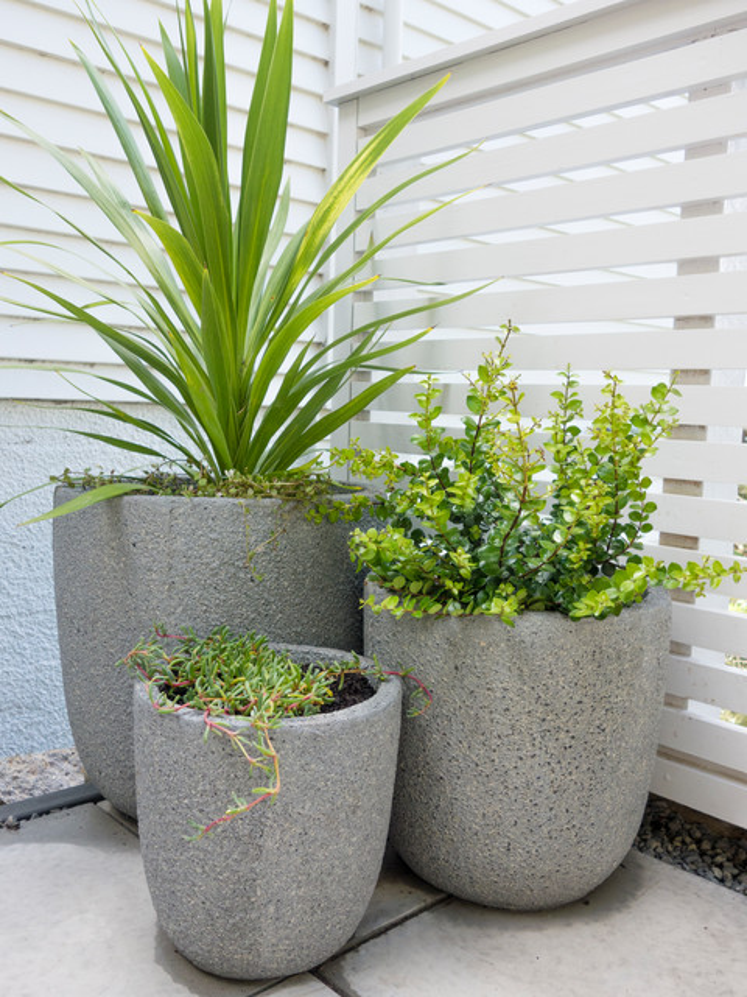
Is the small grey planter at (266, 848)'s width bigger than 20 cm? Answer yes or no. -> Yes
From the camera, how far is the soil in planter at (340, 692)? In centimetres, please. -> 167.8 cm
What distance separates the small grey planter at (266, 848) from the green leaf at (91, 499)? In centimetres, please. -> 49.3 cm
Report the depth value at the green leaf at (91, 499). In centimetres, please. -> 171.4 cm
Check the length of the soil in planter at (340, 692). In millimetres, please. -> 265 mm
